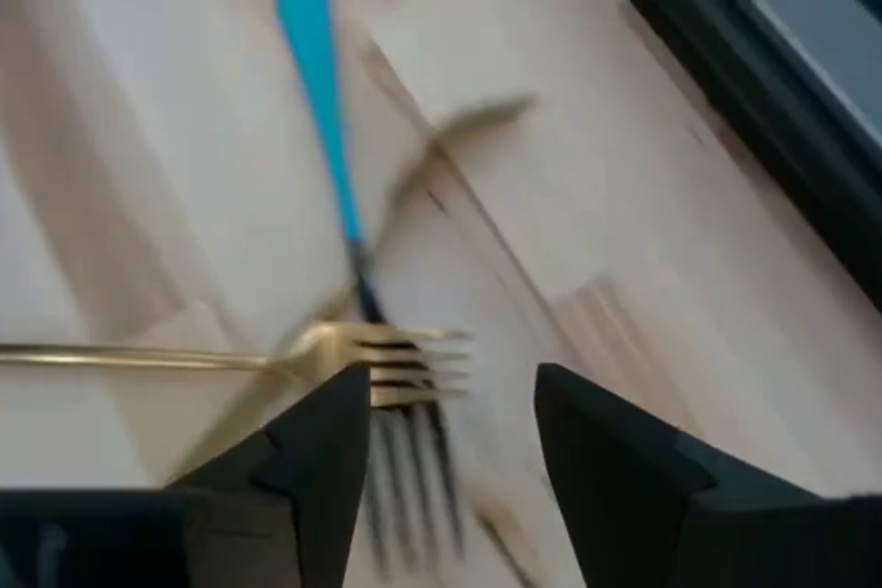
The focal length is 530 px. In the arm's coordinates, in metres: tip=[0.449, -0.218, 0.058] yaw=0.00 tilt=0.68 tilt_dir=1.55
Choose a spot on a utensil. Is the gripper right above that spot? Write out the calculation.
Utensil: at (304, 40)
Going straight down, the gripper lands at: (434, 414)
Offset right in the image ≈ -0.047 m
Offset up in the image ≈ 0.136 m
Image right, in the arm's axes = (cos(yaw), sin(yaw)) = (cos(0.00), sin(0.00)) = (1.000, 0.000)
Image up, in the arm's axes = (-sin(yaw), cos(yaw)) = (0.000, 1.000)
Move = offset right × image right + offset up × image up = -0.047 × (1.000, 0.000) + 0.136 × (0.000, 1.000) = (-0.047, 0.136) m
Goal = tip + move = (0.449, -0.218) + (-0.047, 0.136) = (0.402, -0.082) m
Distance to move = √((-0.047)² + 0.136²) = 0.144 m
Lined up (within 0.02 m)? 0.144 ≥ 0.02, so no
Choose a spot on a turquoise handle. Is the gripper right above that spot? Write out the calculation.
Turquoise handle: at (322, 89)
Going straight down, the gripper lands at: (434, 414)
Offset right in the image ≈ -0.040 m
Offset up in the image ≈ 0.115 m
Image right, in the arm's axes = (cos(yaw), sin(yaw)) = (cos(0.00), sin(0.00)) = (1.000, 0.000)
Image up, in the arm's axes = (-sin(yaw), cos(yaw)) = (0.000, 1.000)
Move = offset right × image right + offset up × image up = -0.040 × (1.000, 0.000) + 0.115 × (0.000, 1.000) = (-0.040, 0.115) m
Goal = tip + move = (0.449, -0.218) + (-0.040, 0.115) = (0.409, -0.103) m
Distance to move = √((-0.040)² + 0.115²) = 0.122 m
Lined up (within 0.02 m)? 0.122 ≥ 0.02, so no
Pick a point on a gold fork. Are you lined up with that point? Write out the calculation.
Gold fork: at (334, 345)
Going straight down, the gripper lands at: (434, 414)
Offset right in the image ≈ -0.031 m
Offset up in the image ≈ 0.020 m
Image right, in the arm's axes = (cos(yaw), sin(yaw)) = (cos(0.00), sin(0.00)) = (1.000, 0.000)
Image up, in the arm's axes = (-sin(yaw), cos(yaw)) = (0.000, 1.000)
Move = offset right × image right + offset up × image up = -0.031 × (1.000, 0.000) + 0.020 × (0.000, 1.000) = (-0.031, 0.020) m
Goal = tip + move = (0.449, -0.218) + (-0.031, 0.020) = (0.418, -0.198) m
Distance to move = √((-0.031)² + 0.020²) = 0.037 m
Lined up (within 0.02 m)? 0.037 ≥ 0.02, so no
